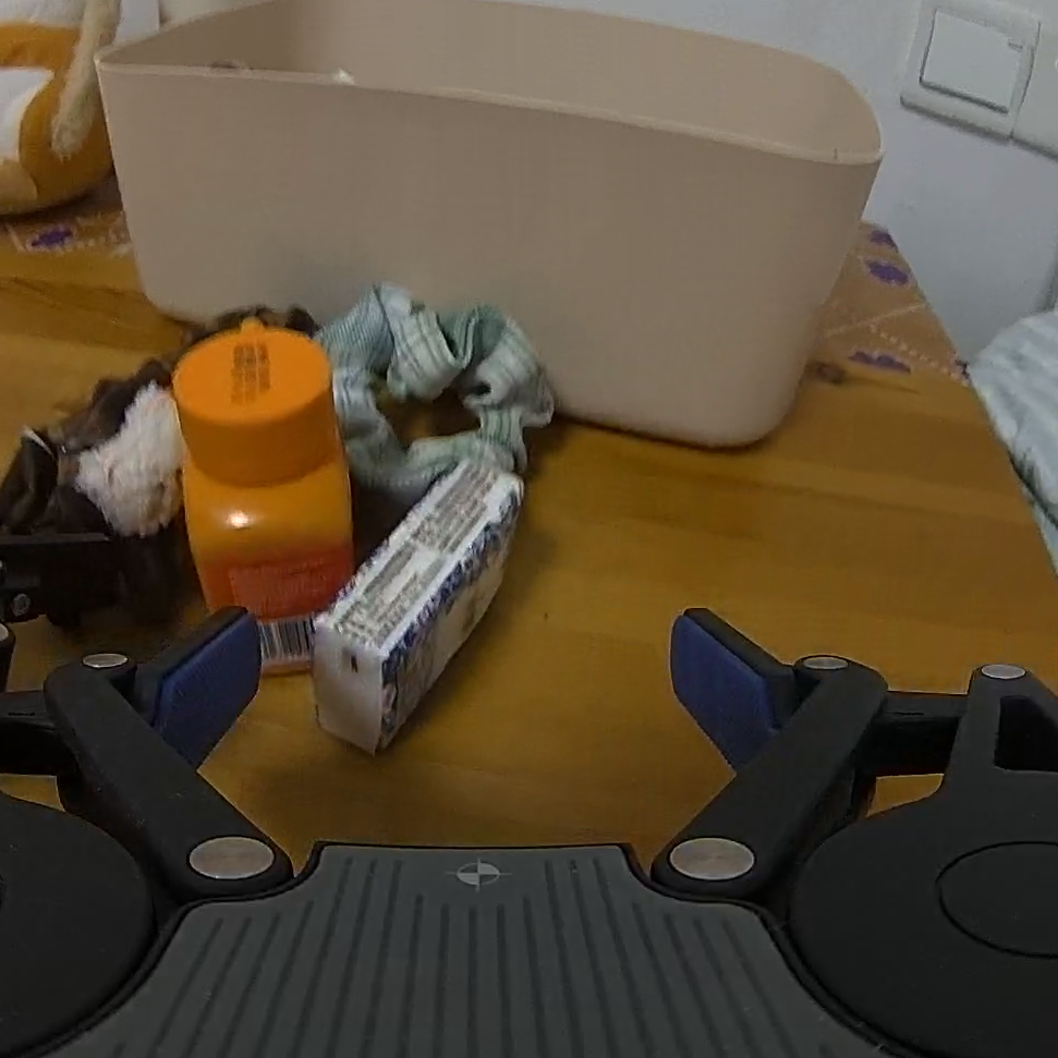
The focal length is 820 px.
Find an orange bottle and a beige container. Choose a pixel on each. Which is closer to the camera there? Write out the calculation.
Orange bottle: pixel (266, 473), depth ≈ 17.2 cm
Beige container: pixel (654, 192), depth ≈ 22.2 cm
Depths: 17.2 < 22.2
Answer: orange bottle
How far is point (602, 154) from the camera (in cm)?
21.8
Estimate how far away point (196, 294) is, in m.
0.31
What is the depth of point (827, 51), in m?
0.44
